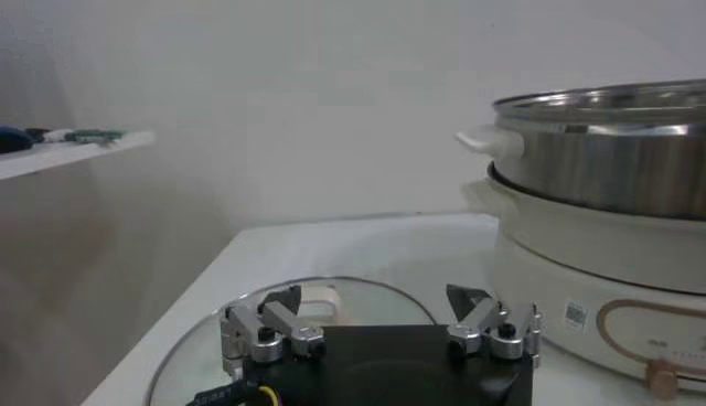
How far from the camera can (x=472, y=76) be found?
2.025 feet

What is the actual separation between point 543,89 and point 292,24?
1.445ft

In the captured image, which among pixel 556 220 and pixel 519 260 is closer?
pixel 556 220

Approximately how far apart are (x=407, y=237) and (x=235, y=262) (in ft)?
0.925

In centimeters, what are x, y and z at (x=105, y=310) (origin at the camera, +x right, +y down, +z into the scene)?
(-56.9, 23.5, 81.2)

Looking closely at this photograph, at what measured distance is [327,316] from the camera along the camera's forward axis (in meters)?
0.339

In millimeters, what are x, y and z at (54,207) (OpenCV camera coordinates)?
(-619, 3, 735)

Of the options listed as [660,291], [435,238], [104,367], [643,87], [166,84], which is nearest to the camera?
[660,291]

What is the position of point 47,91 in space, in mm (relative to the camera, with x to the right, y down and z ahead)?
(-566, -212, 658)

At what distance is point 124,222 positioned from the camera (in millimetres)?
739

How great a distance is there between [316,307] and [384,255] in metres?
0.231

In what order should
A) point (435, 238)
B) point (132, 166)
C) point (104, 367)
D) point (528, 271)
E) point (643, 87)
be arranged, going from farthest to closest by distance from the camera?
point (104, 367) > point (132, 166) > point (435, 238) > point (643, 87) > point (528, 271)

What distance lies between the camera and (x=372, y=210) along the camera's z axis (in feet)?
2.309

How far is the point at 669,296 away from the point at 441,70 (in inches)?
18.71

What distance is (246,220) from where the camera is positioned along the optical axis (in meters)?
0.724

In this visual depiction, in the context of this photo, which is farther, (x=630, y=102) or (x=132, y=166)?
(x=132, y=166)

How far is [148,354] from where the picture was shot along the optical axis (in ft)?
1.264

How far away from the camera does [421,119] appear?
64.5 centimetres

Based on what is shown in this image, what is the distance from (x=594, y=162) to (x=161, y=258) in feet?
2.570

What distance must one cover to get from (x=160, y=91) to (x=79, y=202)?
0.979 ft

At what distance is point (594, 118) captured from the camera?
0.251m

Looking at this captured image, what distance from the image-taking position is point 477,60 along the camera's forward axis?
608mm

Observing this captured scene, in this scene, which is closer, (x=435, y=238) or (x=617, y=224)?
(x=617, y=224)
